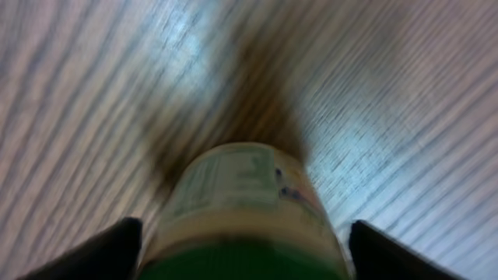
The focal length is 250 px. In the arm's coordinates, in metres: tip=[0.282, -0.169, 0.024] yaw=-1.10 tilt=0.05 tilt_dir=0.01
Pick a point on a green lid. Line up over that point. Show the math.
Green lid: at (236, 260)
Going straight down, the gripper lands at: (245, 184)
Offset right in the picture ≈ -0.003 m
Offset up in the picture ≈ 0.019 m (measured in the arm's xy plane; from this camera angle, the point appears below the landing spot)
Picture right, in the arm's axes = (cos(yaw), sin(yaw)) = (cos(-1.10), sin(-1.10)) = (0.454, -0.891)
Picture up, in the arm's axes = (-sin(yaw), cos(yaw)) = (0.891, 0.454)
Move = offset right × picture right + offset up × picture up = -0.003 × (0.454, -0.891) + 0.019 × (0.891, 0.454) = (0.016, 0.011) m
New position = tip + move = (0.282, -0.169) + (0.016, 0.011) = (0.298, -0.158) m
Distance to move = √(0.016² + 0.011²) = 0.019 m
Lined up before the move (within 0.02 m)? 0.019 < 0.02, so yes
